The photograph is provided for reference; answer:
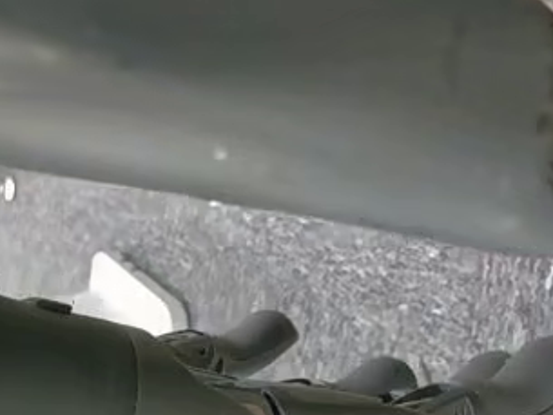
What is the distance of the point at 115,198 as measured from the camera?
1202 mm

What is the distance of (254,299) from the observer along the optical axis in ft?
3.147

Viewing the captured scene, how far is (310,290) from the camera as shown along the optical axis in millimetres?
880

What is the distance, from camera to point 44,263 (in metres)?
1.392

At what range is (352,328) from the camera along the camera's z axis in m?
0.832

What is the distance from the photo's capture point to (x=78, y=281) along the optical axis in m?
1.296

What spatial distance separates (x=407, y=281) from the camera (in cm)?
77.3
